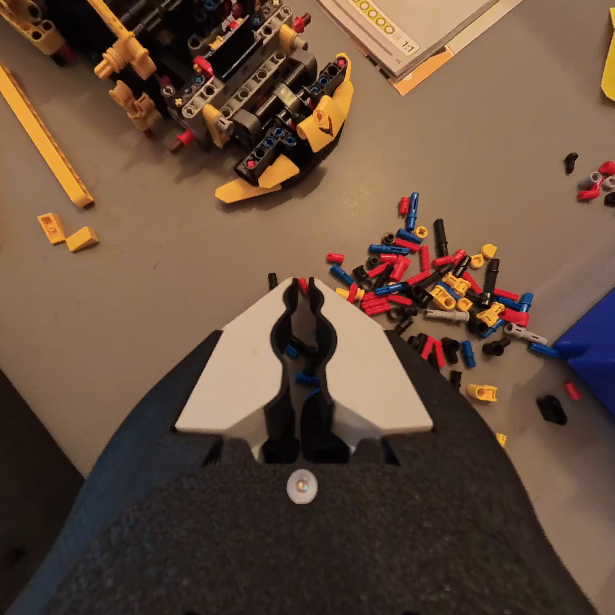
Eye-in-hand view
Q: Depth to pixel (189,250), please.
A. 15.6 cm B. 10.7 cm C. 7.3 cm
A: A.
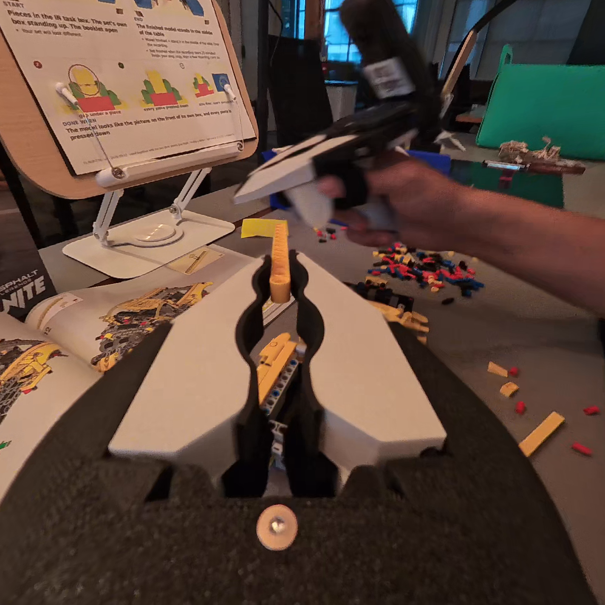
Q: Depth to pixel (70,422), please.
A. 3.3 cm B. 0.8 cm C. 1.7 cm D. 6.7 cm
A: D.
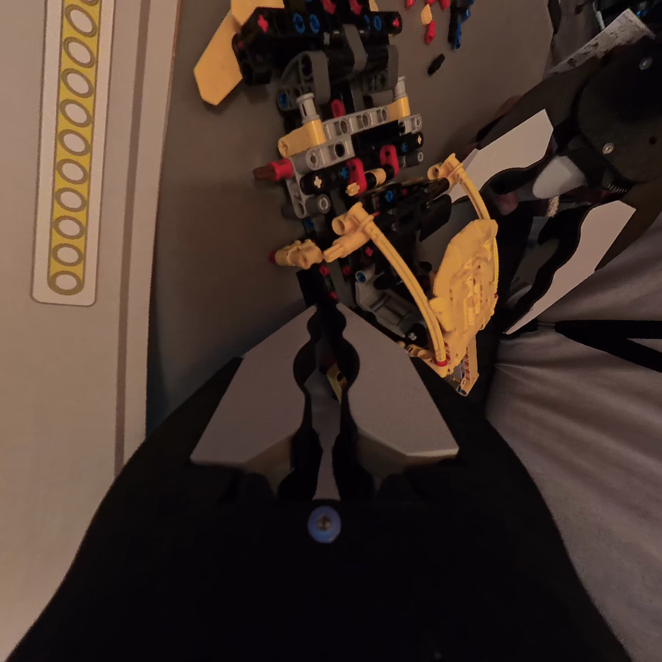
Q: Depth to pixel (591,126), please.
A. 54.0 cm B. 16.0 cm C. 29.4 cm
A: B.
